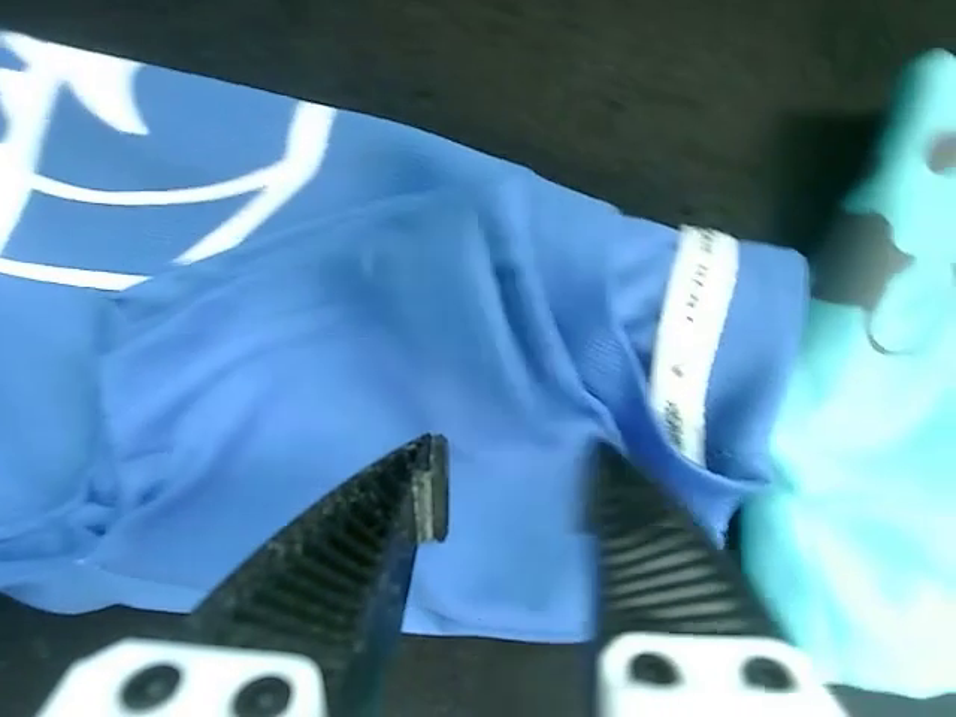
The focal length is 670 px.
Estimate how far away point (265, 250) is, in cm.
15.2
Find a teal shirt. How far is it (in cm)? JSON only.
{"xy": [882, 433], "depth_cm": 16.1}
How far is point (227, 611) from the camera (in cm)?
8.4
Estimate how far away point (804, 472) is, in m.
0.162
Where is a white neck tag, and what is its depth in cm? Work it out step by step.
Position in the image: (690, 344)
Opposite edges: (654, 340), (716, 350)
Size in pixels = √((716 - 654)² + (350 - 340)²) = 63 px
Actual size ≈ 1.4 cm
Distance = focal length · actual size / size in pixels = 670 · 1.4 / 63 = 14.9 cm
